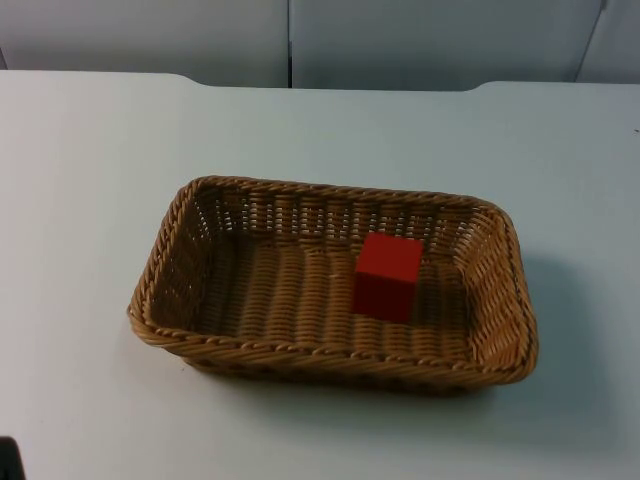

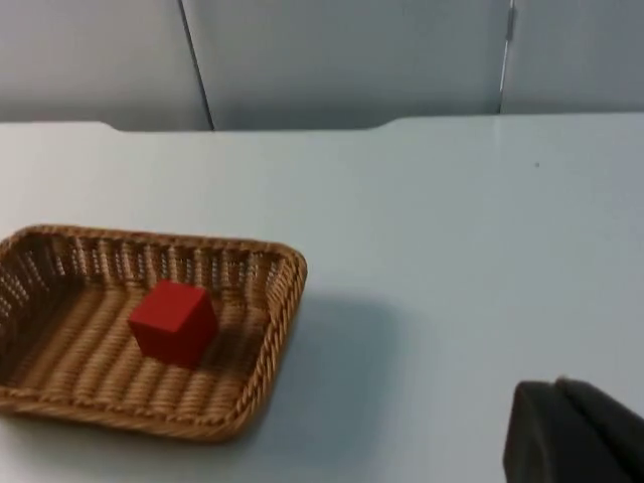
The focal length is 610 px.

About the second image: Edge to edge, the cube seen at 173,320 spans 7 centimeters.
